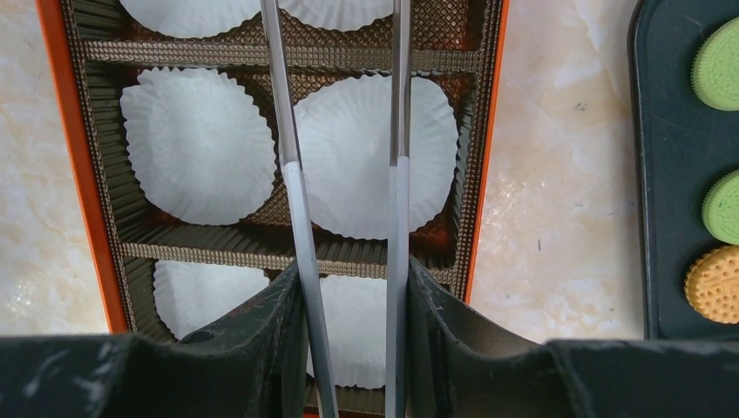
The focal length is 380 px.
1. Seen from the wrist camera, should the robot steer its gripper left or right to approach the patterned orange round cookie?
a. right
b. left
a. right
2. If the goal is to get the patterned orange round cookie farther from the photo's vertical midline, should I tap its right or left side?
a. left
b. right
a. left
